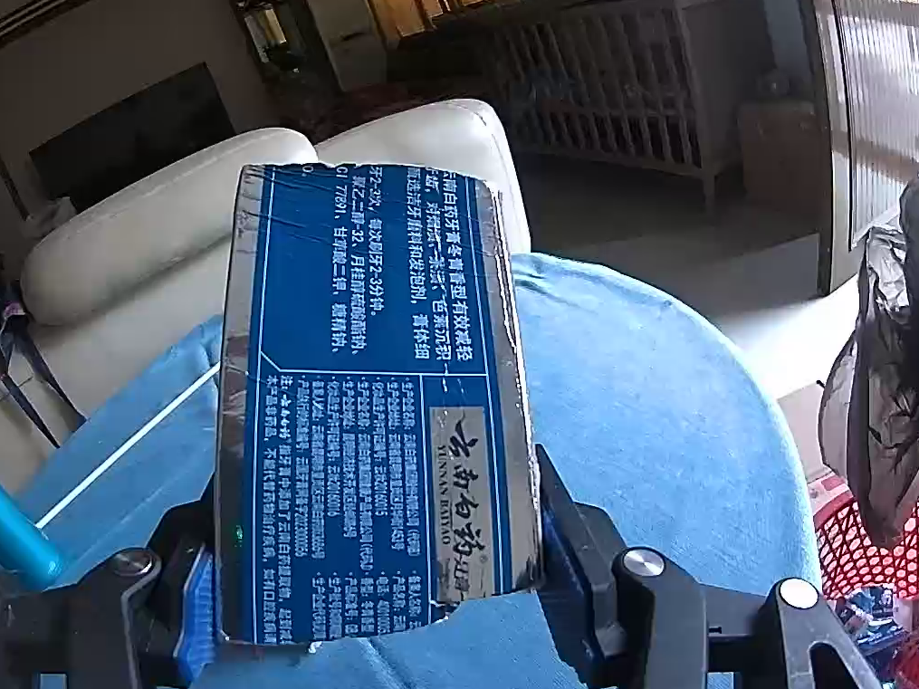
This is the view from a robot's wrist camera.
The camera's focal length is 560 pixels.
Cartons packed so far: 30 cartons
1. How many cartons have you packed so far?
30 cartons
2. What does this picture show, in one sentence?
A gripper holds a blue and silver Yunnan Baiyao carton over a light-blue cloth-covered surface in a home.
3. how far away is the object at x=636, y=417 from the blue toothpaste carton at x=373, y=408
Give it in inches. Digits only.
15.5
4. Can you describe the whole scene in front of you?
My gripper is holding a worn blue and silver carton with Chinese text above a round surface covered in light-blue cloth. Behind it are cream-coloured padded seats and a slatted wooden crib in a dim room. On the right there is a crumpled grey plastic bag and a red mesh basket.
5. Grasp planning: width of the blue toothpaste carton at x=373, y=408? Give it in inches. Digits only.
2.0
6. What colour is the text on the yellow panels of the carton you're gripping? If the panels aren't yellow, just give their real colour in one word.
Blue
